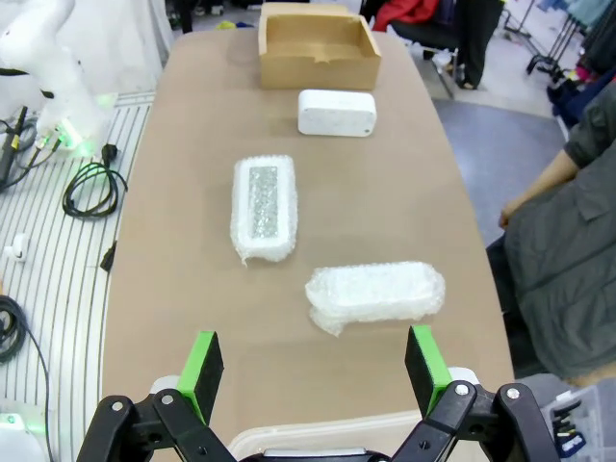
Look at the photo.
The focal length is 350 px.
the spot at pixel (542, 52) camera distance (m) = 2.717
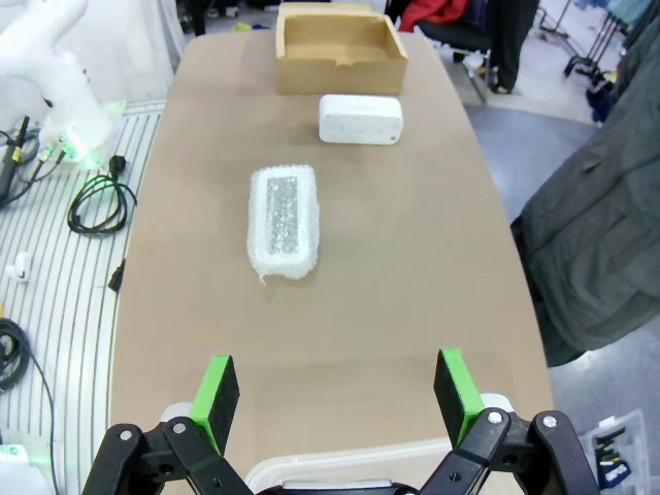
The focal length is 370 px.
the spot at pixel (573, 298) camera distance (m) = 0.553
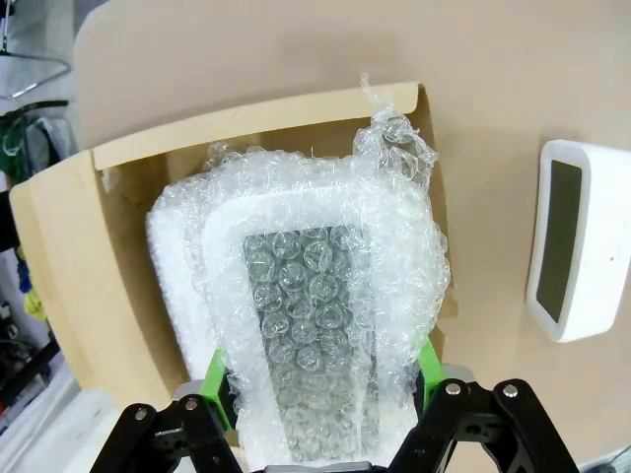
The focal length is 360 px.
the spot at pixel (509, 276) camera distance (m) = 0.260
